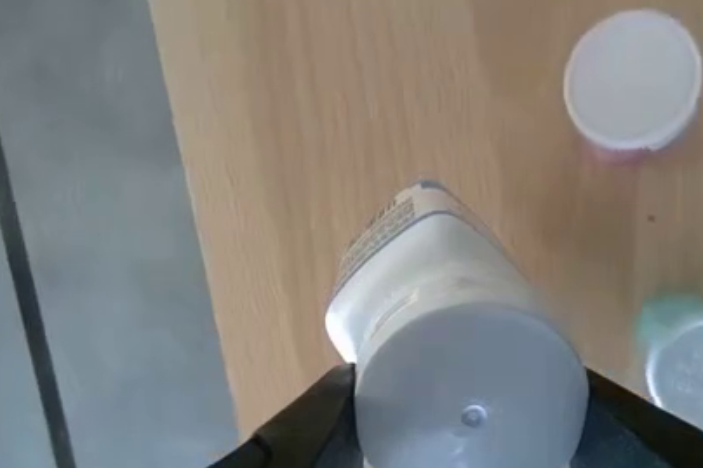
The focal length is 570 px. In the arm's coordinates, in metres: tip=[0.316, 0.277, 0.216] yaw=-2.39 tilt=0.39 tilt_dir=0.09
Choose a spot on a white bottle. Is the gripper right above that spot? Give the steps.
White bottle: at (472, 390)
Going straight down, the gripper lands at: (475, 395)
Error right in the image: about 0.004 m
Error up in the image: about 0.007 m
Image right, in the arm's axes = (cos(yaw), sin(yaw)) = (cos(-2.39), sin(-2.39)) = (-0.731, -0.683)
Image up, in the arm's axes = (-sin(yaw), cos(yaw)) = (0.683, -0.731)
Move = error right * image right + error up * image up = 0.004 * (-0.731, -0.683) + 0.007 * (0.683, -0.731) = (0.002, -0.008) m
Target = tip + move = (0.316, 0.277) + (0.002, -0.008) = (0.318, 0.269) m
Length of the move = sqrt(0.002^2 + (-0.008)^2) = 0.008 m
Lined up (within 0.02 m)? 0.008 < 0.02, so yes
